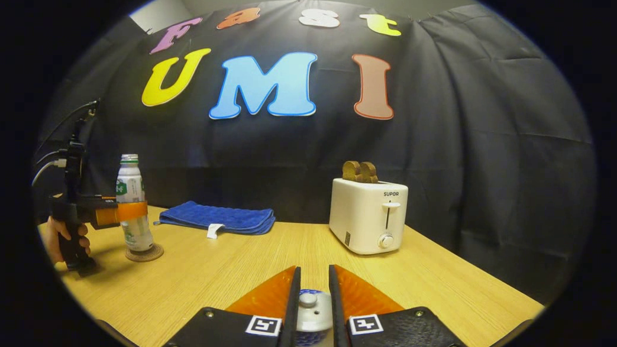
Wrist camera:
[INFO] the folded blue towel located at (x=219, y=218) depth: 47.8 centimetres
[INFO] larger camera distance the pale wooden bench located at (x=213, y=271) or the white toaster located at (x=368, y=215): the white toaster
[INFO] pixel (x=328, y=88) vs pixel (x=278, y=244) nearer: pixel (x=278, y=244)
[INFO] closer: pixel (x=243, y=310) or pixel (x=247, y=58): pixel (x=243, y=310)
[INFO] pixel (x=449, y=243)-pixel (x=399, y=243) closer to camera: pixel (x=399, y=243)
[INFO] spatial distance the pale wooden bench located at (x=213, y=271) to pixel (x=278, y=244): 16.9 centimetres
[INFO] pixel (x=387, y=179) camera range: 58.6 centimetres
